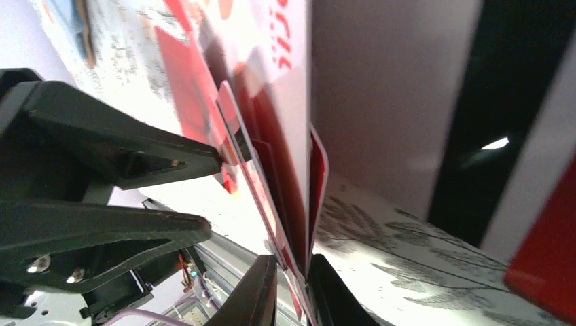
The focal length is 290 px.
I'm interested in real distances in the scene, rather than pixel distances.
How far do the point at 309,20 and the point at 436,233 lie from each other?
0.190ft

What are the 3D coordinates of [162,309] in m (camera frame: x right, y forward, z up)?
(-0.319, 0.724, -0.360)

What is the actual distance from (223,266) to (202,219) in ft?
0.69

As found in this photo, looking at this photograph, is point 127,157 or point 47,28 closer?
point 127,157

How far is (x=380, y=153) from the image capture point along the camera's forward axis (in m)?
0.07

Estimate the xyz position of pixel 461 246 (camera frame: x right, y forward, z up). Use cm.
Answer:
(3.9, 6.6, -1.8)

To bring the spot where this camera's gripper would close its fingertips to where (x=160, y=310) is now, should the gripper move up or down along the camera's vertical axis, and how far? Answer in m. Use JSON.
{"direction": "down", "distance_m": 0.327}

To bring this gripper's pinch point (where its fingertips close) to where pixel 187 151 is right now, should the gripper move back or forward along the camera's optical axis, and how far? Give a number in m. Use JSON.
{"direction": "forward", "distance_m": 0.037}

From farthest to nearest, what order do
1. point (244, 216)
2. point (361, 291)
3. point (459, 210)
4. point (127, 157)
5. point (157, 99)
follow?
point (157, 99), point (244, 216), point (127, 157), point (361, 291), point (459, 210)

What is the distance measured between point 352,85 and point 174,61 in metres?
0.11

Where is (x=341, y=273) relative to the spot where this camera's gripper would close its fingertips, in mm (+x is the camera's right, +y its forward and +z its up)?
(19, 22, -9)

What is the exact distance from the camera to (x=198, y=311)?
0.77 metres

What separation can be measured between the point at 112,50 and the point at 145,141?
16.2 centimetres

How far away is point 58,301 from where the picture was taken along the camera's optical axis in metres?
0.35

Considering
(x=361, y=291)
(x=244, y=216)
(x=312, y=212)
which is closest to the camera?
(x=312, y=212)

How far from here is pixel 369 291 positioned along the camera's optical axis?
108 mm

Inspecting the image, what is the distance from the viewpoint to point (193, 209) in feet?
0.97

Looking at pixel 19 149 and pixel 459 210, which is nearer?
pixel 459 210

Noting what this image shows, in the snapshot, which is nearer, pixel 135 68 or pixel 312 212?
pixel 312 212

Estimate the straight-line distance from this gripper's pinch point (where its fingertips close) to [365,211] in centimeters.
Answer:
3.0

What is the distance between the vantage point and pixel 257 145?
3.80 inches

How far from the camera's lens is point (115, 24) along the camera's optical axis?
0.642 ft

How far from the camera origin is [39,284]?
0.392ft

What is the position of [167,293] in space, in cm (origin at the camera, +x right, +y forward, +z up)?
(-30.7, 73.0, -32.1)

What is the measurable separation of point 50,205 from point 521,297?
0.459 feet

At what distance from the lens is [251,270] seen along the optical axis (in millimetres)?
79

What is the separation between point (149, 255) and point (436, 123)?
4.98 inches
